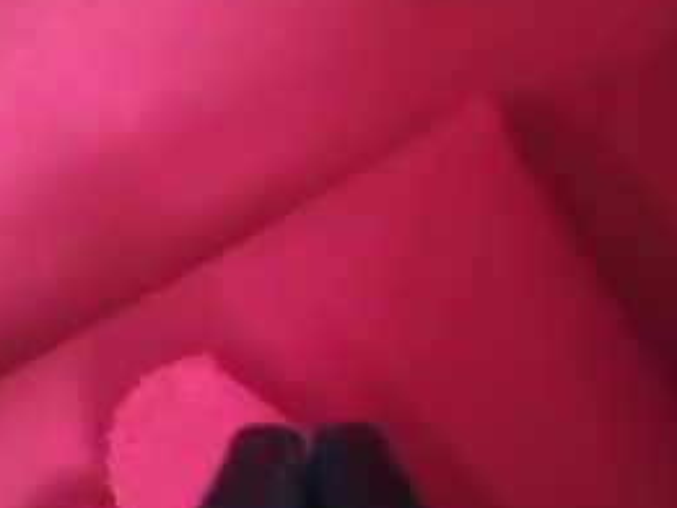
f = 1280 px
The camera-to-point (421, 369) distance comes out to 226 mm.
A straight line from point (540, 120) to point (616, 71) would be 15 mm long.
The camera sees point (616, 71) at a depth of 221 mm.
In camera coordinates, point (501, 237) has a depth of 224 mm.
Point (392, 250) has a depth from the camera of 227 mm.
